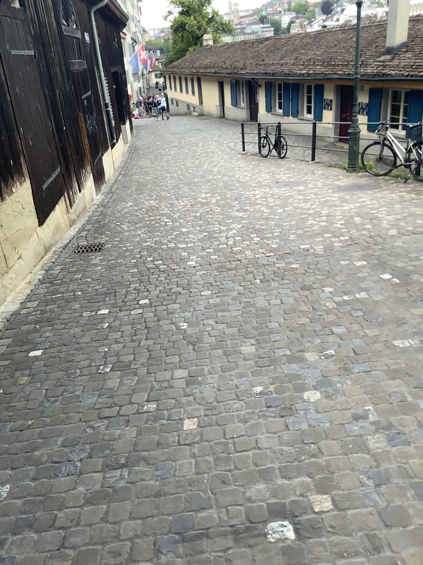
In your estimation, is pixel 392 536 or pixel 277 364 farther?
pixel 277 364

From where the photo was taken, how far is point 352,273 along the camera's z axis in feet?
13.2

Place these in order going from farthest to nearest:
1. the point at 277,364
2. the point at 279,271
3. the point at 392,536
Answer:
the point at 279,271 → the point at 277,364 → the point at 392,536

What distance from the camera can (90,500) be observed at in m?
1.94

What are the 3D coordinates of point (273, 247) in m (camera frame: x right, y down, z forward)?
(0.66, -0.31, 4.92)

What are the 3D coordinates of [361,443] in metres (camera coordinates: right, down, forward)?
(0.66, 0.74, 2.06)

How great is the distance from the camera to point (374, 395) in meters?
2.38

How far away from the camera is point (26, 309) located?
4.19 m

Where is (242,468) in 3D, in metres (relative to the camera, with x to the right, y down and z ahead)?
(0.14, 0.82, 2.01)

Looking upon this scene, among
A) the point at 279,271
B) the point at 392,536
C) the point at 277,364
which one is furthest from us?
the point at 279,271

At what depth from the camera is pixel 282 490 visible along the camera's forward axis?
1870 mm

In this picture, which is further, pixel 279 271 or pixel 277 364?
pixel 279 271

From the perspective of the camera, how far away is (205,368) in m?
2.87

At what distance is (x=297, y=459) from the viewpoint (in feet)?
6.61

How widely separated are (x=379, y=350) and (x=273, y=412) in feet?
2.81

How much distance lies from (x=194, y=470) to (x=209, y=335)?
4.38ft

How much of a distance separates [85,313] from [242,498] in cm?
244

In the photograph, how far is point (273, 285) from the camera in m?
4.03

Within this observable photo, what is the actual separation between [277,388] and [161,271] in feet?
7.97

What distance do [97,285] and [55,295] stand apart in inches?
15.8

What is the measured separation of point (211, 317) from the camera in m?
3.57

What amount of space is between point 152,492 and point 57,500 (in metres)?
0.40
